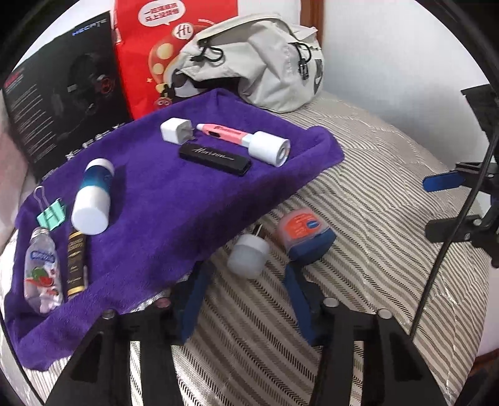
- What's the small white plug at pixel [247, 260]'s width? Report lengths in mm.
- Around 22 mm
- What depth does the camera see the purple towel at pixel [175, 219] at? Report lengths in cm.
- Around 14.6 cm
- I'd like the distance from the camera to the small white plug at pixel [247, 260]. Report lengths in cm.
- Around 11.1 cm
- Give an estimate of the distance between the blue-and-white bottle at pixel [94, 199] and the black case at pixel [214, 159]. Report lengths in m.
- Around 0.118 m
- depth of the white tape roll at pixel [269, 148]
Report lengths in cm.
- Around 16.4 cm
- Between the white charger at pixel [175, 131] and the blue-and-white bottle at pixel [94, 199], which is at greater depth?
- The white charger
